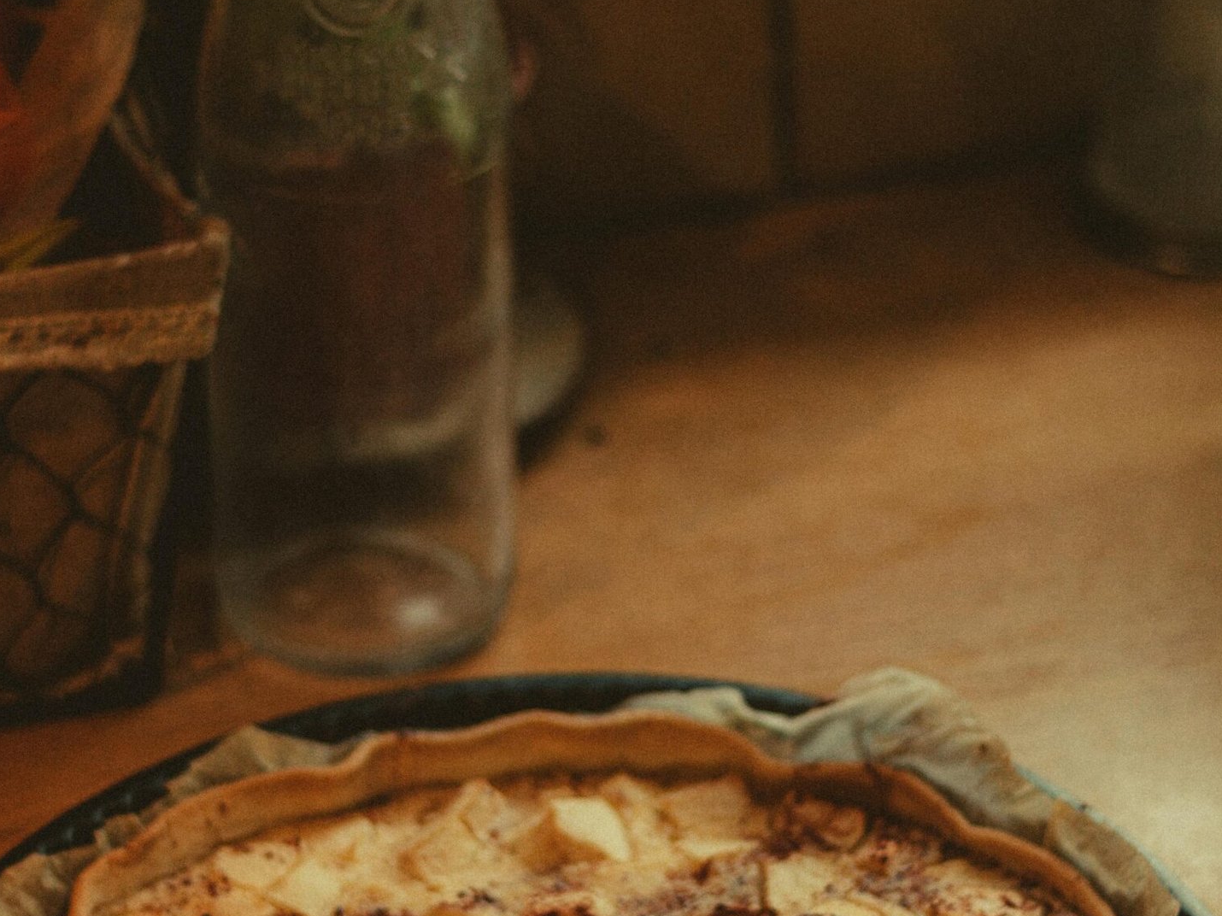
Measured from the camera, the bottle base is 0.980 meters away.
The image puts the surface at (271, 861) at a depth of 0.845 meters.
The range from the camera to the surface at (155, 813) is 0.856 meters.
The distance from the camera to the surface at (1095, 727) comes out to 0.928 meters.
The camera is separated from the surface at (73, 398) by 0.887 meters.
From the surface at (1095, 727) to the bottle base @ (359, 603) it is 0.209 meters.
